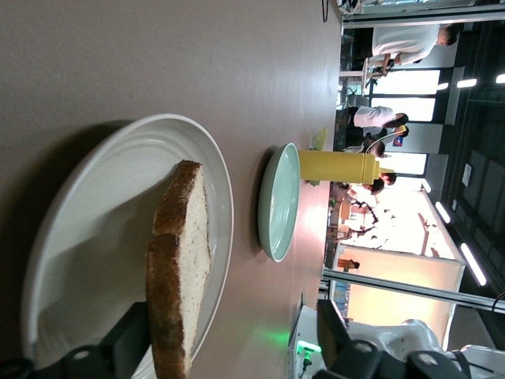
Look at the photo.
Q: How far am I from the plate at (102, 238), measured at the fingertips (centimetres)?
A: ~8.7 centimetres
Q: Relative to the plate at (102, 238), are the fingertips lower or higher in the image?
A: lower
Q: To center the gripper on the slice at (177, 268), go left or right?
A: left
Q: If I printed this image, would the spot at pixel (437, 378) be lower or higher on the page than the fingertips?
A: lower
